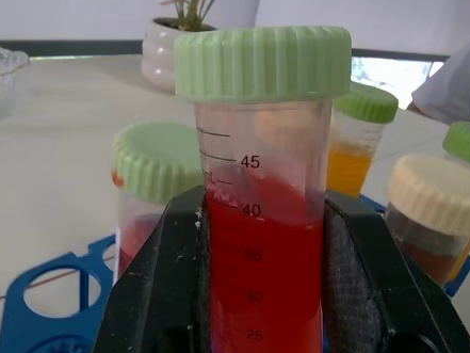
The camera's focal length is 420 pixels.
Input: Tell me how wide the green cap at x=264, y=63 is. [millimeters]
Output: 12 mm
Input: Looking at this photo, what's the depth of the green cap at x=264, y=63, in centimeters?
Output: 6.9 cm
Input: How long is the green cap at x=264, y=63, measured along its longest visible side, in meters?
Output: 0.032 m
